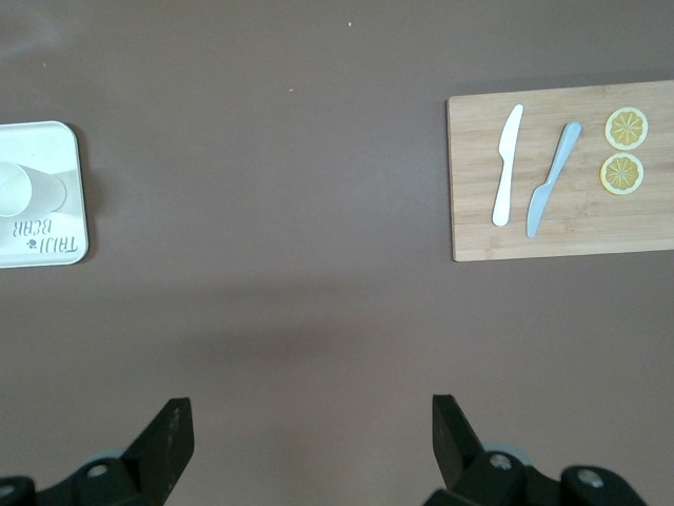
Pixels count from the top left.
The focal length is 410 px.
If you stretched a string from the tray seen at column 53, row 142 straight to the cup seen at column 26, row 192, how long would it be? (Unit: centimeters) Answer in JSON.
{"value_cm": 12}
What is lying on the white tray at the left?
A white cup
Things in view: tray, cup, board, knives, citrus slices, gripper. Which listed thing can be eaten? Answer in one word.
Citrus
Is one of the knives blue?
Yes, one of the knives is light blue.
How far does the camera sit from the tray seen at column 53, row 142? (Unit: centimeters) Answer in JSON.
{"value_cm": 63}
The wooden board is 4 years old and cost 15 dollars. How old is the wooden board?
The wooden board is 4 years old.
